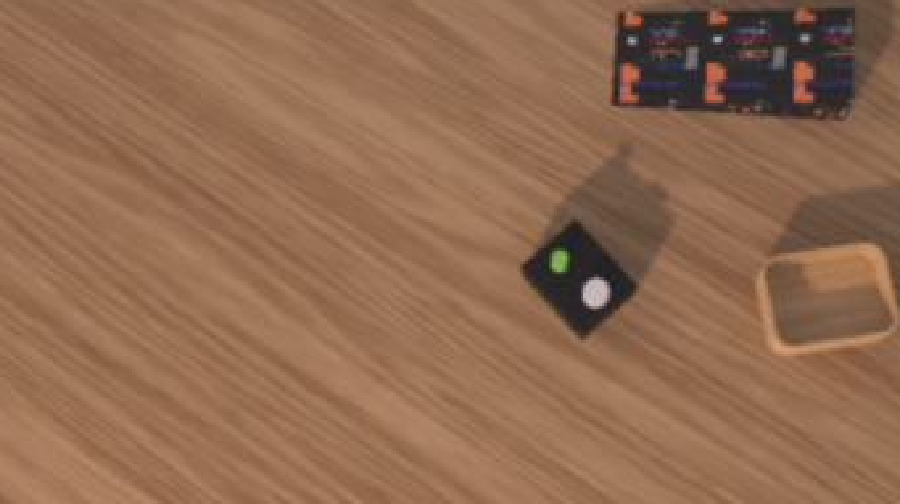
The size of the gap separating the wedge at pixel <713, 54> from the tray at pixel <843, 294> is 11.1 cm.
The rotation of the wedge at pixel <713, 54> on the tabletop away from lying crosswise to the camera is 5°.
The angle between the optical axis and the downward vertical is 16°.
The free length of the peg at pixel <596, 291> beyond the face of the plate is 1.3 cm.
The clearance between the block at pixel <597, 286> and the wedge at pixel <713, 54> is 10.9 cm.
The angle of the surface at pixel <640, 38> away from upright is 80°.
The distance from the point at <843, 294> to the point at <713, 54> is 22.1 cm.
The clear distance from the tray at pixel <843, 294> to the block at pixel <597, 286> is 9.5 cm.
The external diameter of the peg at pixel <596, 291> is 1.9 cm.
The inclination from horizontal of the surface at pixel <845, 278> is 0°.
